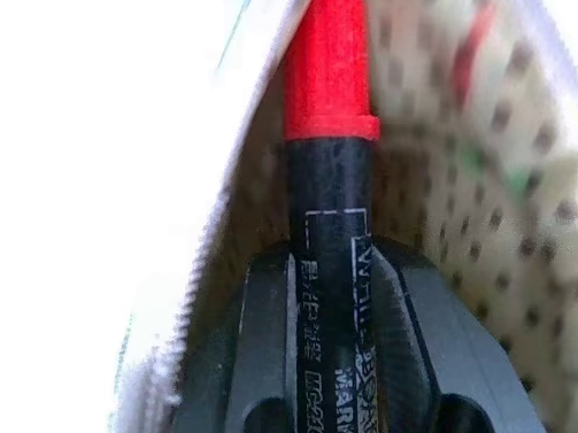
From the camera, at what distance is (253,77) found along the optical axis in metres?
0.09

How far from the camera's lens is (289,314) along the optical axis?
7.0cm

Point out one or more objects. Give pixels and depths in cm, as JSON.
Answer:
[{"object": "red-capped marker", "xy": [330, 194], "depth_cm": 8.7}]

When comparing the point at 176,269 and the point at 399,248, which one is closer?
the point at 176,269

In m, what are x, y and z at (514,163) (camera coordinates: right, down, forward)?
(0.039, -0.009, 0.077)

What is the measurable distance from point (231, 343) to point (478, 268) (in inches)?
2.22

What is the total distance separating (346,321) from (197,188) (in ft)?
0.12

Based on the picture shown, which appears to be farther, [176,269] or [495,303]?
[495,303]

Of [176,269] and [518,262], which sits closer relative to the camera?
[176,269]

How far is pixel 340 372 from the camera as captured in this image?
0.09 metres

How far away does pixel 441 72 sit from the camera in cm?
8.7

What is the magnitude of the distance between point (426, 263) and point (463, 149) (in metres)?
0.03

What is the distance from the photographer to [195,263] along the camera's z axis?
2.41 inches

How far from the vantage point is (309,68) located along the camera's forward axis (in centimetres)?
8.4

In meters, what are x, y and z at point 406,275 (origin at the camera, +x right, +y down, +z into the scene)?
(0.020, 0.010, 0.076)

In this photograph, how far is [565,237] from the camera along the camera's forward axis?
7.0cm

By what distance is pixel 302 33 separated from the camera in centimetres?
8.3

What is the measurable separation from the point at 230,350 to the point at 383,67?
0.216 ft
